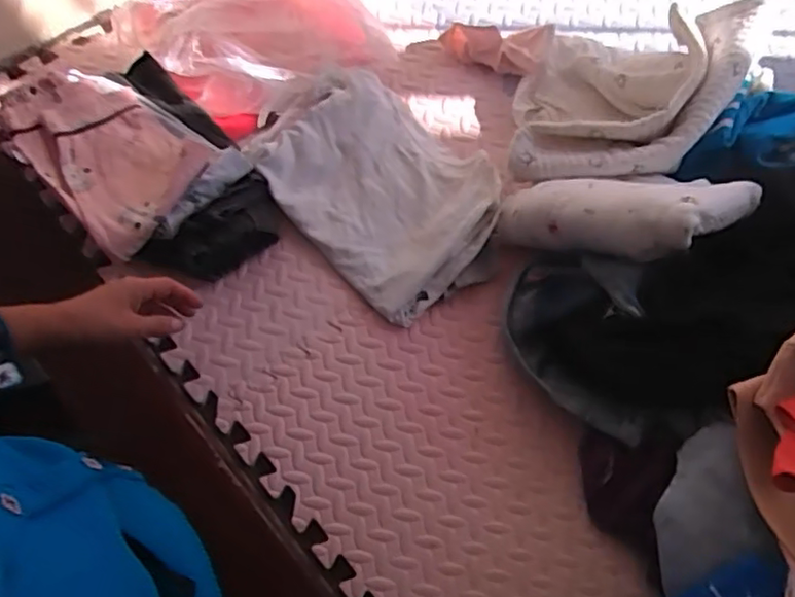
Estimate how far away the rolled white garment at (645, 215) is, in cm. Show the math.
Endpoints: (501, 210), (755, 210)
Real size ~ 28.1 cm
Size in the image = 755 - 501 = 254 px
Focal length ~ 620 px
Depth = focal length * real size / size in the image = 620 * 28.1 / 254 = 68.6 cm
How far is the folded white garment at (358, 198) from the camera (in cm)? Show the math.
Endpoints: (291, 98), (465, 272)
Real size ~ 30.9 cm
Size in the image = sqrt((465 - 291)**2 + (272 - 98)**2) = 246 px
Depth = focal length * real size / size in the image = 620 * 30.9 / 246 = 77.9 cm
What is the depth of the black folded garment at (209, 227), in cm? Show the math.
Endpoints: (139, 262), (263, 178)
Real size ~ 17.9 cm
Size in the image = sqrt((263 - 139)**2 + (262 - 178)**2) = 150 px
Depth = focal length * real size / size in the image = 620 * 17.9 / 150 = 74.0 cm
